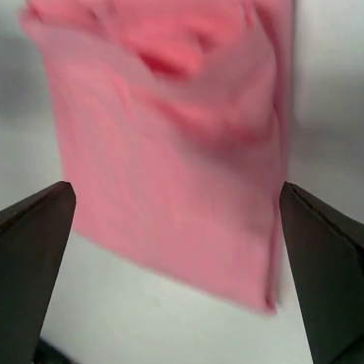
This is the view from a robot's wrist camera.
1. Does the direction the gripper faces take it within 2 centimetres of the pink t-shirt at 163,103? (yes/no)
No
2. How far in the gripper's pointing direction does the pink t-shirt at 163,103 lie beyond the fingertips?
~8.8 centimetres
